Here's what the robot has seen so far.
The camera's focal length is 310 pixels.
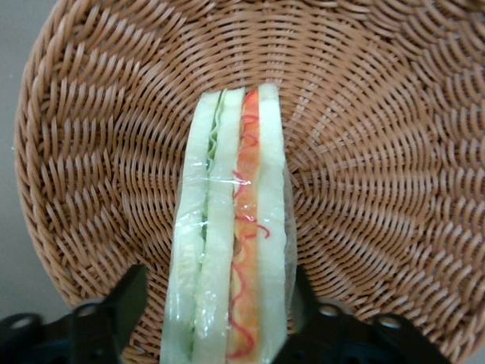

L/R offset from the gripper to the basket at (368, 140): Right 91 millimeters.
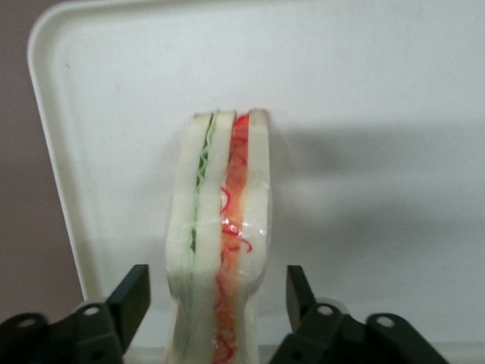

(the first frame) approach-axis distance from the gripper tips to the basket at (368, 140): 42 millimeters.
